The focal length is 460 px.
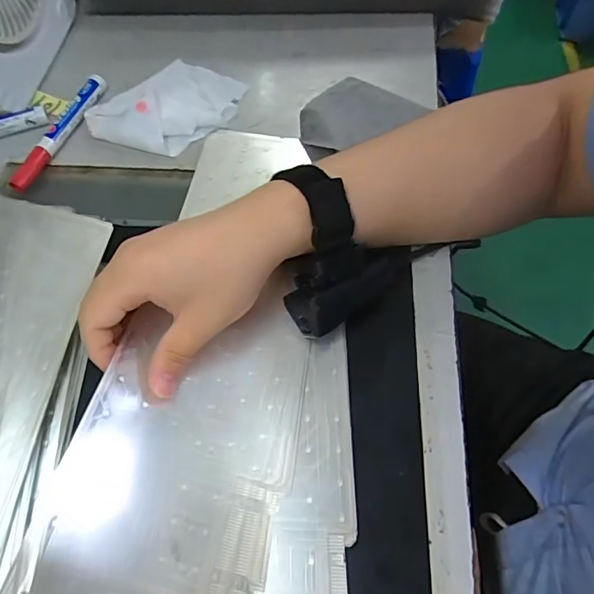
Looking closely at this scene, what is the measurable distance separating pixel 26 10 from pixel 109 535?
46.5cm

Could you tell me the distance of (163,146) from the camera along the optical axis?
408 mm

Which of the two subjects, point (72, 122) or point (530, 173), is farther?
point (72, 122)

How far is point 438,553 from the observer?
0.257 m

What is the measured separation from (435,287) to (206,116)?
0.251 metres

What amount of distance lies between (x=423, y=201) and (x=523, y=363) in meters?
0.340

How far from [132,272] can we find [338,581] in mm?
199

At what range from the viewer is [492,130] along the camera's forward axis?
310 millimetres

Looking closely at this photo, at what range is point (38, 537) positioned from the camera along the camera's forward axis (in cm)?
20.7

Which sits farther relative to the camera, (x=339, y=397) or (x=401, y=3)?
(x=401, y=3)

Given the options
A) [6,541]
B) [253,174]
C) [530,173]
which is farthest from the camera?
[253,174]

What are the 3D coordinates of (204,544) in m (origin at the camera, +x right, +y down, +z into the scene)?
(-0.051, 0.134, 0.240)

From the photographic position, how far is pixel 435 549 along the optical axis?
257mm

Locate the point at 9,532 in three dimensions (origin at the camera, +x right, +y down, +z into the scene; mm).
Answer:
(-157, 128, 230)

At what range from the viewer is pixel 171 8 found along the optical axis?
0.500 meters

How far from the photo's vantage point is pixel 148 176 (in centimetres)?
39.8

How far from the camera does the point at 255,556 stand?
0.244 m

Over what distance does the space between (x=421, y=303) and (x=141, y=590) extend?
0.801ft

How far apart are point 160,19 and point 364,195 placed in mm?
379

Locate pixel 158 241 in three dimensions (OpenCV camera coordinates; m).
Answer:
(-0.081, -0.031, 0.258)

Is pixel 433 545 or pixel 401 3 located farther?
pixel 401 3

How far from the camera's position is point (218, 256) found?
0.847 feet

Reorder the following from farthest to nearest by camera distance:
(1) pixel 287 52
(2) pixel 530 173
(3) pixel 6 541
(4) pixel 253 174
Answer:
(1) pixel 287 52, (4) pixel 253 174, (2) pixel 530 173, (3) pixel 6 541
